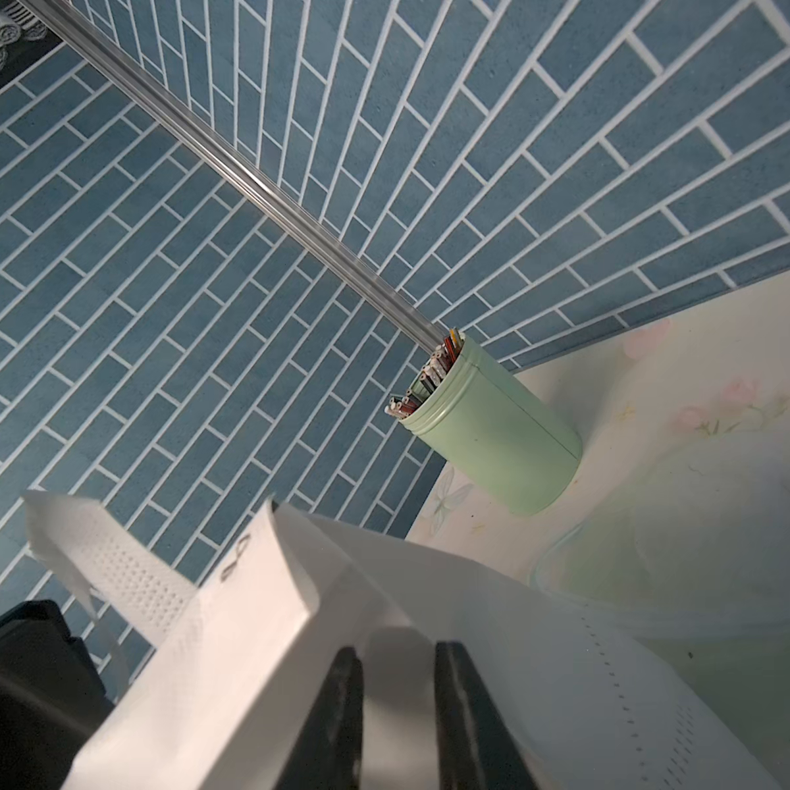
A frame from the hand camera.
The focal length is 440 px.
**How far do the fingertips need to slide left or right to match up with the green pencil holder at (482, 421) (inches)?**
It comes to 3.3 in right.

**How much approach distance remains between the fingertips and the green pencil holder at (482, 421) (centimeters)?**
That'd be 30.6 cm.

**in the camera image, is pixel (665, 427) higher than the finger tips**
Yes.

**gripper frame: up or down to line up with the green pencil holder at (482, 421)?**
Go down.

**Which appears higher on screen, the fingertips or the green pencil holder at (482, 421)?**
In the picture, the green pencil holder at (482, 421) appears higher than the fingertips.

